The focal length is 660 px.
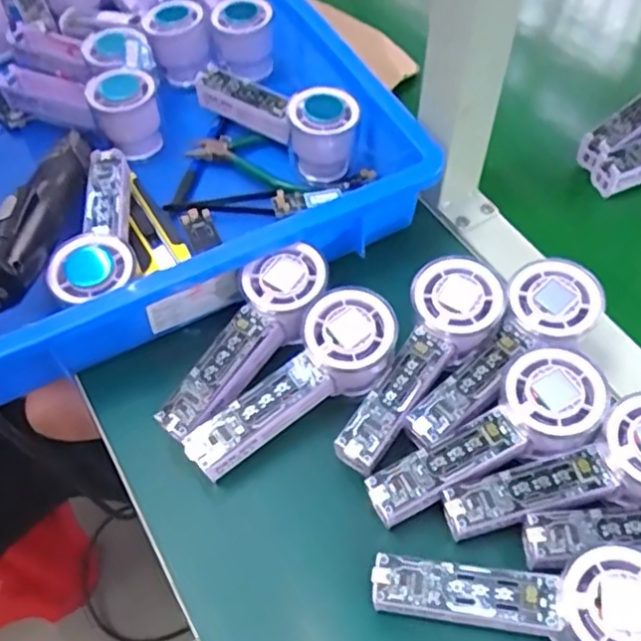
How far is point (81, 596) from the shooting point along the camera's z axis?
111.9cm

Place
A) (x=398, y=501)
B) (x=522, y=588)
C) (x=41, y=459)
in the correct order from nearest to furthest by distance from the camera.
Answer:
(x=522, y=588), (x=398, y=501), (x=41, y=459)

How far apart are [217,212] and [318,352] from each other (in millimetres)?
182

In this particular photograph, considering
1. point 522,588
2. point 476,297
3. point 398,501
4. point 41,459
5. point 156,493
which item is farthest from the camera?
point 41,459

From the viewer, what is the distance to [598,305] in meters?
0.411

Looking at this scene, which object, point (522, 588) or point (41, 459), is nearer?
point (522, 588)

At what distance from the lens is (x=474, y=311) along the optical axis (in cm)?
41.5

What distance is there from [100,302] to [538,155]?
25.79 inches

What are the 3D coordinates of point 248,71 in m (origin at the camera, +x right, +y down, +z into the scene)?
(-0.069, -0.240, 0.638)

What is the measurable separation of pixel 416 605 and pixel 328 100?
1.199 ft

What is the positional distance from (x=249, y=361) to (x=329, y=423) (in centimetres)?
6.9

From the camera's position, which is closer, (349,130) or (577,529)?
(577,529)

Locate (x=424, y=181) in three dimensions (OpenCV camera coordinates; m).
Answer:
(0.072, -0.097, 0.461)

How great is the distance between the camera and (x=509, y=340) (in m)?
0.414

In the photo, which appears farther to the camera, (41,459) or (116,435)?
(41,459)

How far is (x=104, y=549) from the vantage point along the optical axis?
112.0 centimetres

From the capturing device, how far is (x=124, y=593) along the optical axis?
1111 millimetres

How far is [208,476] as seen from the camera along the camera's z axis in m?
0.400

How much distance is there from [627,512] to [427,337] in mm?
148

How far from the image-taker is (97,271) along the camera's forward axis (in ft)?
1.420

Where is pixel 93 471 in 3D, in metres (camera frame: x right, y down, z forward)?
(-0.237, 0.157, 0.691)

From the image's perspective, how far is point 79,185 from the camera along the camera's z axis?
502mm

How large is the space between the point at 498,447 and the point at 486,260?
18.7 cm
